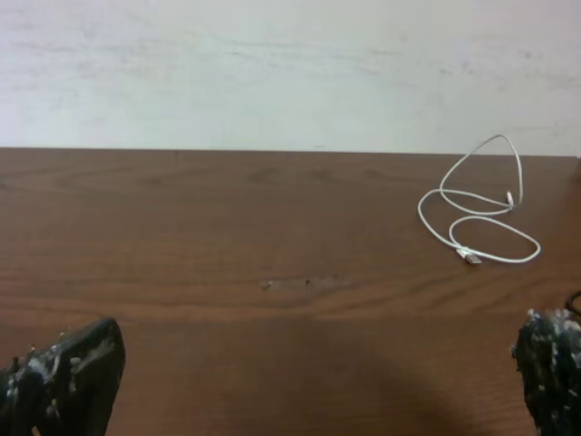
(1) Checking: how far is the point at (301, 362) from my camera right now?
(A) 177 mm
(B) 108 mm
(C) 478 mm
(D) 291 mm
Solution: D
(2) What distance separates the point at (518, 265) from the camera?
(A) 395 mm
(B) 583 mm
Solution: A
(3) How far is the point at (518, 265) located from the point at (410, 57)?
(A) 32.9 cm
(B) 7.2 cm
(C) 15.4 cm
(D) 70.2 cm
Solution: A
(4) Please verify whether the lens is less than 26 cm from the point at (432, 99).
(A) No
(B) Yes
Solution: A
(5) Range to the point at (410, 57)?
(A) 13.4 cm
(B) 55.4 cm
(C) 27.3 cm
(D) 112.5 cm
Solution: B
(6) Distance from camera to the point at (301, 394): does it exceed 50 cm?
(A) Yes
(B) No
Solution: B
